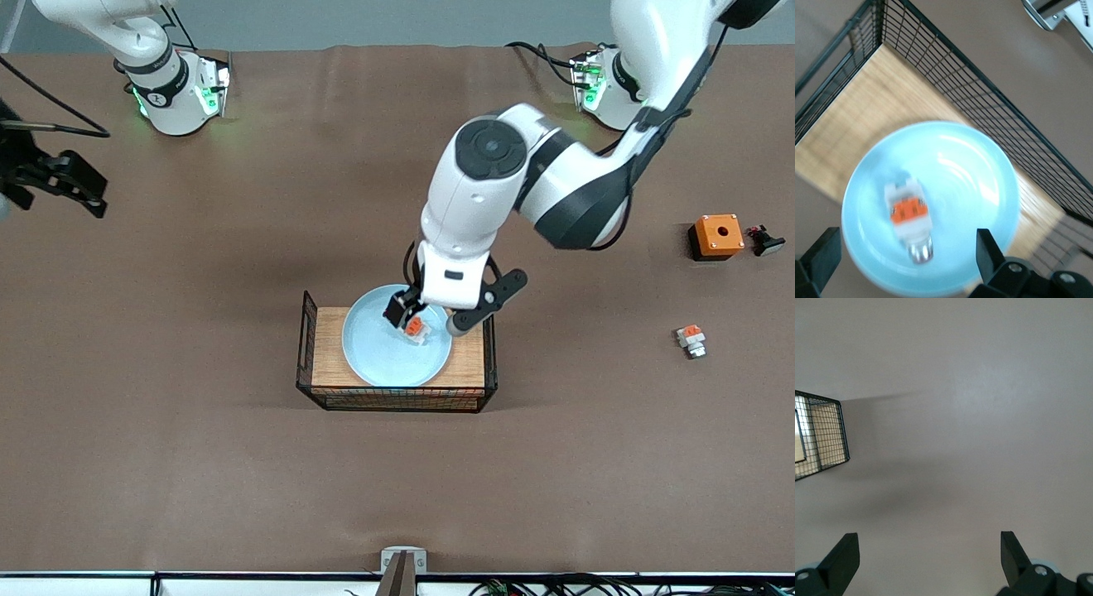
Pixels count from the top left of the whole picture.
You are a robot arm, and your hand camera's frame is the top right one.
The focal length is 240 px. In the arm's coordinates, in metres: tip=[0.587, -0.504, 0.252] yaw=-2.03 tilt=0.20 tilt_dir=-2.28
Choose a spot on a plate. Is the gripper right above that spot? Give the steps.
Plate: at (971, 187)
Going straight down, the gripper lands at: (900, 212)
Offset right in the picture ≈ 0.081 m
Offset up in the picture ≈ 0.009 m
Picture right, in the arm's axes = (cos(yaw), sin(yaw)) = (cos(-2.03), sin(-2.03)) = (-0.443, -0.896)
Picture up, in the arm's axes = (-sin(yaw), cos(yaw)) = (0.896, -0.443)
Move = offset right × picture right + offset up × picture up = 0.081 × (-0.443, -0.896) + 0.009 × (0.896, -0.443) = (-0.028, -0.077) m
New position = tip + move = (0.587, -0.504) + (-0.028, -0.077) = (0.559, -0.581) m
Length of the move = √((-0.028)² + (-0.077)²) = 0.082 m
Lined up (within 0.02 m)? 0.082 ≥ 0.02, so no
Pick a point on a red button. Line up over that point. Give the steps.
Red button: at (908, 214)
Going straight down, the gripper lands at: (900, 212)
Offset right in the picture ≈ 0.008 m
Offset up in the picture ≈ -0.003 m
Picture right, in the arm's axes = (cos(yaw), sin(yaw)) = (cos(-2.03), sin(-2.03)) = (-0.443, -0.896)
Picture up, in the arm's axes = (-sin(yaw), cos(yaw)) = (0.896, -0.443)
Move = offset right × picture right + offset up × picture up = 0.008 × (-0.443, -0.896) + (-0.003) × (0.896, -0.443) = (-0.006, -0.006) m
New position = tip + move = (0.587, -0.504) + (-0.006, -0.006) = (0.581, -0.510) m
Length of the move = √((-0.006)² + (-0.006)²) = 0.008 m
Lined up to begin with (within 0.02 m)? 0.008 < 0.02, so yes
